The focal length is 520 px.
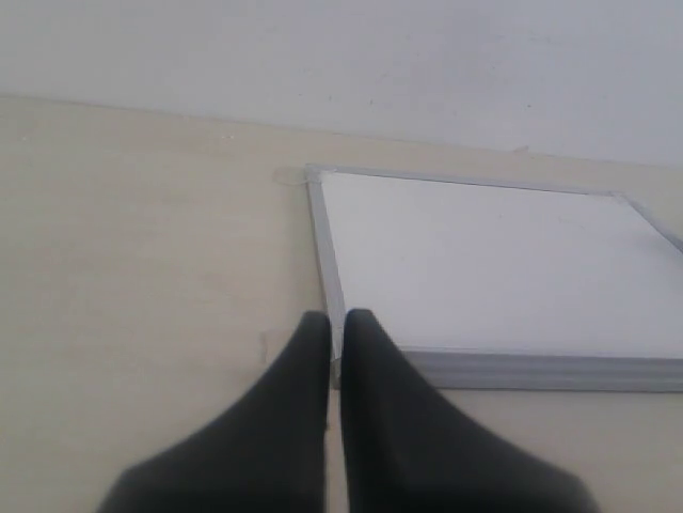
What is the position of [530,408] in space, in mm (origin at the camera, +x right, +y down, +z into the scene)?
(128, 117, 354)

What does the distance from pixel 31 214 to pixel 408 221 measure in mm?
341

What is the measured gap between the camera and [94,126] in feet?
1.99

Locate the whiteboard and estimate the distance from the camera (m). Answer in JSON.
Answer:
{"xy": [480, 258], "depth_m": 0.497}

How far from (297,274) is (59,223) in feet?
0.67

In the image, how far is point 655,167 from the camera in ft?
2.54

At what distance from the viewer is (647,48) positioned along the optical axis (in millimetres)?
671

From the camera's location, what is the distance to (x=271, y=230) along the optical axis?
48.4 cm

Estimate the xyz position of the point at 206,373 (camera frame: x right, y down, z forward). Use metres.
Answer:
(-0.085, 0.089, 0.336)

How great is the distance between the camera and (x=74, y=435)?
288 millimetres

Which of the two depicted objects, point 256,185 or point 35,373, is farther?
point 256,185

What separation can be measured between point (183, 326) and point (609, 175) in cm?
61.0

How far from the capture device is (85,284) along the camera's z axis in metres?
0.39

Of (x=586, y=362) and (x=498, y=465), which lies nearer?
(x=498, y=465)

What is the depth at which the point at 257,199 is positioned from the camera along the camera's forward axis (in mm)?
527

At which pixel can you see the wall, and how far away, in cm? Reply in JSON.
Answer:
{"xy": [342, 55], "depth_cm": 64.2}

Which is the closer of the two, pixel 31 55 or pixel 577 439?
pixel 577 439

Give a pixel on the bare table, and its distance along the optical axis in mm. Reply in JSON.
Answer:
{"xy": [140, 246], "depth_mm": 434}

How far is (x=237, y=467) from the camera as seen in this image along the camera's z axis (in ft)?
0.21

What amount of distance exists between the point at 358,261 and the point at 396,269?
0.03 m
